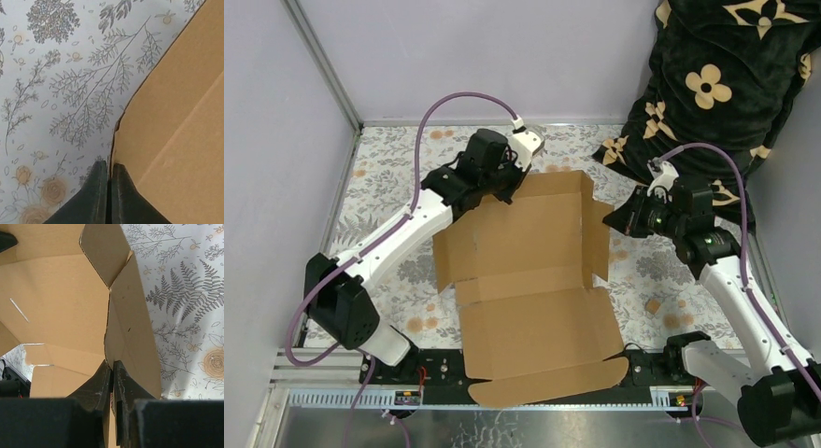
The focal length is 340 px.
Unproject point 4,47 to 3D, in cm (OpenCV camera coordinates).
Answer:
(-12.4, -7.5, 39.2)

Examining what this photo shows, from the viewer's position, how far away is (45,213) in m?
0.365

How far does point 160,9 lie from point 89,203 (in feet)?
1.033

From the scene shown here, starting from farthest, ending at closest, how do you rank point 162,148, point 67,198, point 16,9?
point 16,9 > point 67,198 > point 162,148

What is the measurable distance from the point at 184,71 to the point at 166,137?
1.39 inches

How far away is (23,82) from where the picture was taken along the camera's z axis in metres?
0.384

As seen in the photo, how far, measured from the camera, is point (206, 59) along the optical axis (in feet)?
0.547

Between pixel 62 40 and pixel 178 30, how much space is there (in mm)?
129

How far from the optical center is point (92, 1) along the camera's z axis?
383 mm

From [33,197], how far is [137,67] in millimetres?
183

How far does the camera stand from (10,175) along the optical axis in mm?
375

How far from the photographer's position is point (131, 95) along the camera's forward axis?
366 mm

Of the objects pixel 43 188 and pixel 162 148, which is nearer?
pixel 162 148

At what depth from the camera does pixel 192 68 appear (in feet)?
0.531

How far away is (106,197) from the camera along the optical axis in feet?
0.340

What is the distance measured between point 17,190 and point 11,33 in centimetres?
18.1

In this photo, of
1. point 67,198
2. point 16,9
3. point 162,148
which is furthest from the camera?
point 16,9

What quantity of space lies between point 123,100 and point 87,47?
72 mm

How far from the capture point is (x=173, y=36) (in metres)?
0.367

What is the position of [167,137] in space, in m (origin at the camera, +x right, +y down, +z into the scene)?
(0.029, 0.013, 0.172)

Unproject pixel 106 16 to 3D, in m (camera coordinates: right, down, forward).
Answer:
(-0.006, -0.106, 0.379)

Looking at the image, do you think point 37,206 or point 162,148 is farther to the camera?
point 37,206
